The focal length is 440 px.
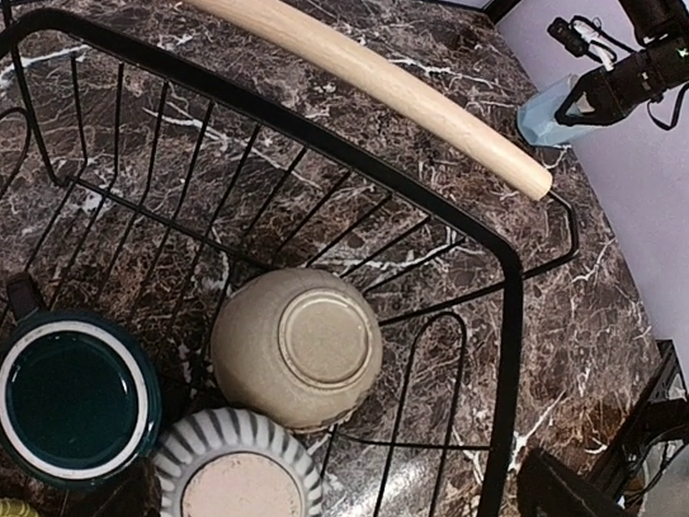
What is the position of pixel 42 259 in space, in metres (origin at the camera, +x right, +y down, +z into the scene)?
(-0.211, 0.001, 0.254)

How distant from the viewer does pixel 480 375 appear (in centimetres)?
40.1

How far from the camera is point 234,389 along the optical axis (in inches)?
9.60

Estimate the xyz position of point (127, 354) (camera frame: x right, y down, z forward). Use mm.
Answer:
(-94, 42, 171)

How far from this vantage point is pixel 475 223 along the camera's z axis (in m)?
0.232

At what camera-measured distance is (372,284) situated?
0.377m

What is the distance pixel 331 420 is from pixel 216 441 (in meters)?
0.084

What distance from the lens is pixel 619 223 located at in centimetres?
69.6

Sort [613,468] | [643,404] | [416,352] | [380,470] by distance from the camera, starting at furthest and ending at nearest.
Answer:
1. [643,404]
2. [613,468]
3. [416,352]
4. [380,470]

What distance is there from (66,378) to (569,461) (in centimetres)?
50.2

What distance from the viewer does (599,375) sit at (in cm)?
49.9

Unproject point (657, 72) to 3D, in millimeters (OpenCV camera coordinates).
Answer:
(346, -201, 362)

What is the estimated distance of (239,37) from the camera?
40.2cm

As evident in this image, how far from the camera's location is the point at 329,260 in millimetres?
365

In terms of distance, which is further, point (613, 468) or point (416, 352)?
point (613, 468)

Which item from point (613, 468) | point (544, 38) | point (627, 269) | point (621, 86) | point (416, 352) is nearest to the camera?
point (416, 352)

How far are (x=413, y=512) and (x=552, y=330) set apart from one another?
0.277 metres

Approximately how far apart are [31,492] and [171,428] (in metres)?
0.130

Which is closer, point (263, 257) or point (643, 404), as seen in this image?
point (263, 257)

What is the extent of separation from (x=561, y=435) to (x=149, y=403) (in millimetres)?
447

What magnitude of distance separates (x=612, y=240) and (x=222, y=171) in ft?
2.020

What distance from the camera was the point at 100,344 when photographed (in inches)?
6.56

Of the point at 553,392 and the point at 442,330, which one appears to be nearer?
the point at 442,330
